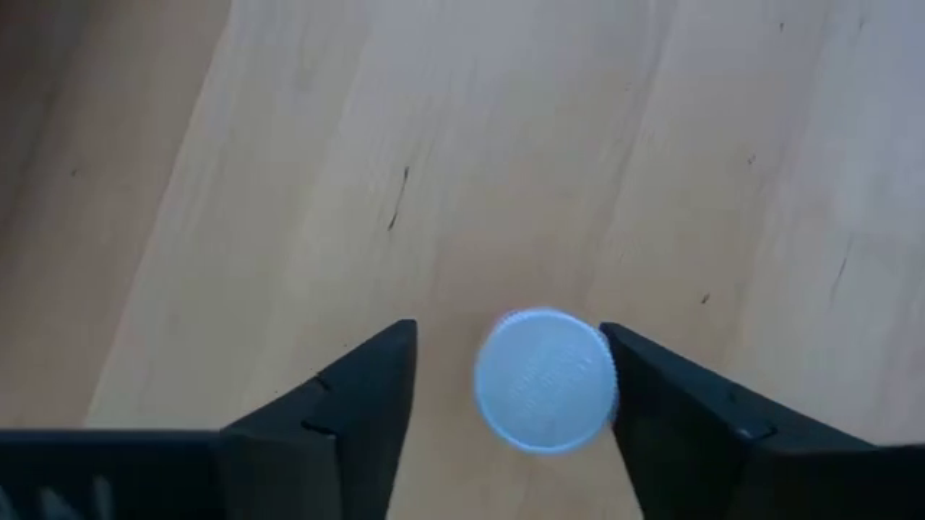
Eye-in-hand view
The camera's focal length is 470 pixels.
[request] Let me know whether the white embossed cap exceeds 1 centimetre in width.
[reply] Yes
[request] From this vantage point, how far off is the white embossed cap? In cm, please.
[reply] 8.7
